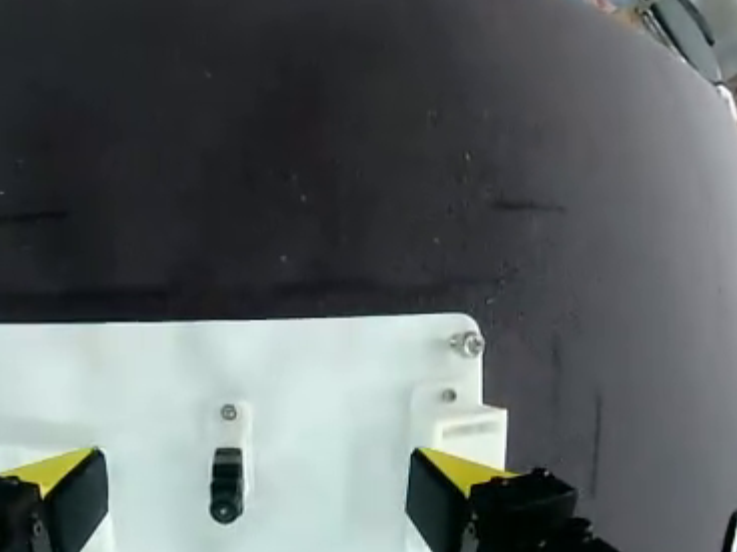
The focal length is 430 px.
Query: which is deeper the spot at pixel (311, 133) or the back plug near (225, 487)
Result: The spot at pixel (311, 133).
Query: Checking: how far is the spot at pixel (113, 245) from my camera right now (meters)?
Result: 0.129 meters.
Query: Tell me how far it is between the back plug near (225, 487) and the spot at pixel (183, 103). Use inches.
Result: 5.4 inches.
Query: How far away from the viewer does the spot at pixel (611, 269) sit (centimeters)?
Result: 19.5 centimeters.
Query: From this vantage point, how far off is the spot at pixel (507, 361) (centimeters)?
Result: 16.7 centimeters.
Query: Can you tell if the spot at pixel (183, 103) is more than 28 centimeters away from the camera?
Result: No.
